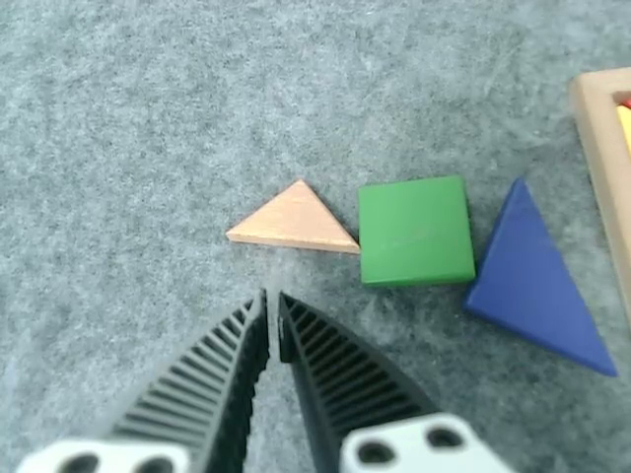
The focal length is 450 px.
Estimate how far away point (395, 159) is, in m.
0.176
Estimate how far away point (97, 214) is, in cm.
19.1
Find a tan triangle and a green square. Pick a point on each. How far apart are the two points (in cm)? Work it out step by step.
Tan triangle: at (294, 220), depth ≈ 16.9 cm
Green square: at (416, 230), depth ≈ 15.3 cm
Offset in the image plane ≈ 4.2 cm
Depth offset = 16.9 - 15.3 = 1.6 cm
Distance = √(offset in the image plane² + depth offset²) = √(4.2² + 1.6²) = 4.5 cm
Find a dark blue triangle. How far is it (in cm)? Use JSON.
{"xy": [538, 286], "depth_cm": 14.8}
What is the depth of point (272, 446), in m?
0.162
